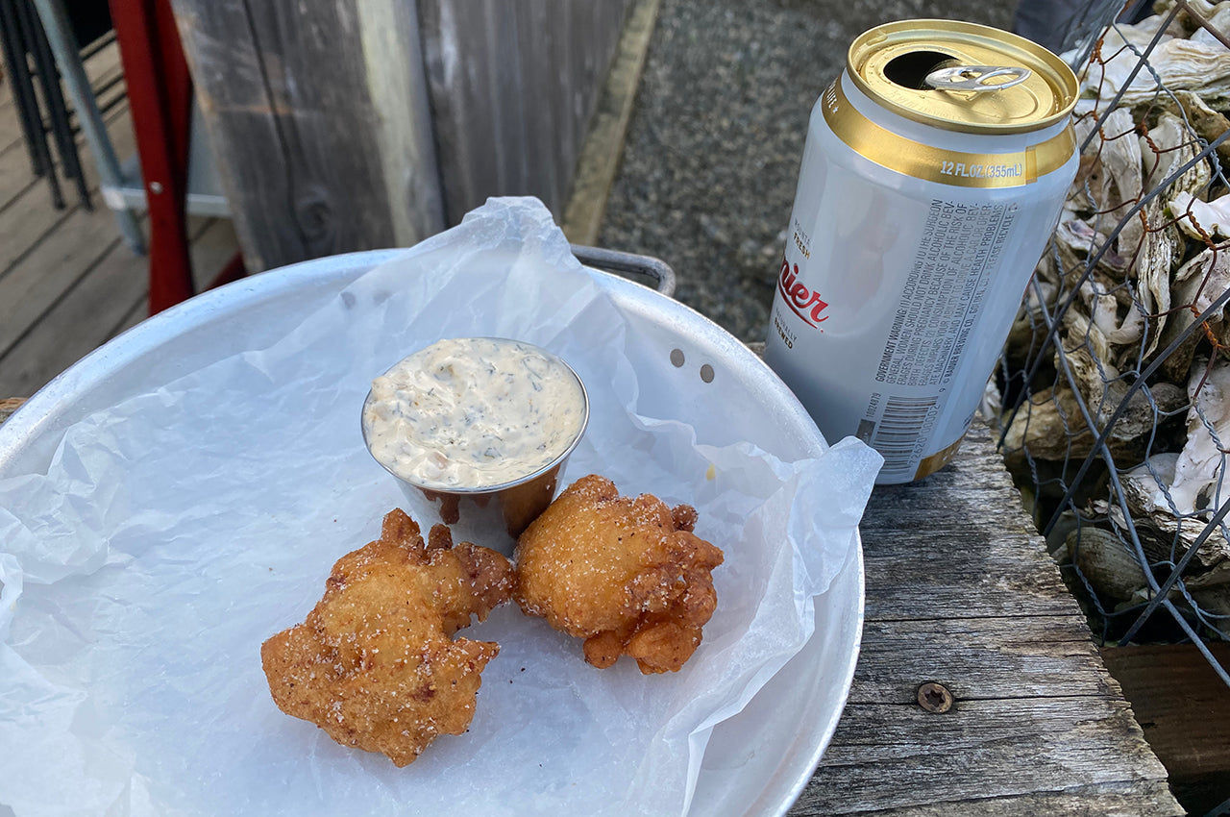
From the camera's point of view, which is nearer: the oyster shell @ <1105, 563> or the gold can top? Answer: The gold can top
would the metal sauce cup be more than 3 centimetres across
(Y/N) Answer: Y
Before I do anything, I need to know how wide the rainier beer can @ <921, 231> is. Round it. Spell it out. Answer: Six centimetres
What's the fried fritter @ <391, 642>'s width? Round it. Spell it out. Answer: Six centimetres
